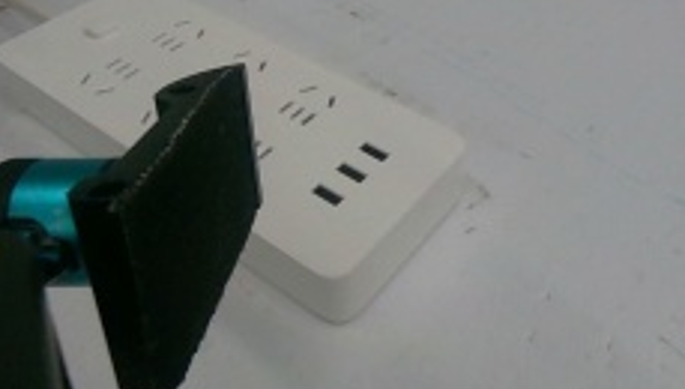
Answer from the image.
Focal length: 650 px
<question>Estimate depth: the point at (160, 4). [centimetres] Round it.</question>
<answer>In this image, the depth of the point at (160, 4) is roughly 34 cm.</answer>
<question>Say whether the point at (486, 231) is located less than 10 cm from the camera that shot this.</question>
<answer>nope</answer>
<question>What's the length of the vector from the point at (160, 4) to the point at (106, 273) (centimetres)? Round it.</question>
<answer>The distance of the point at (160, 4) from the point at (106, 273) is about 29 cm.</answer>
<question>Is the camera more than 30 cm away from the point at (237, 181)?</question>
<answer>nope</answer>
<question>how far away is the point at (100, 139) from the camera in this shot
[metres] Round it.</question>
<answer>The z-distance from the camera to the point at (100, 139) is 0.29 m.</answer>
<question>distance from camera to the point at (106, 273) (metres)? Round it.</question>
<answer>The distance from the camera to the point at (106, 273) is 0.08 m.</answer>
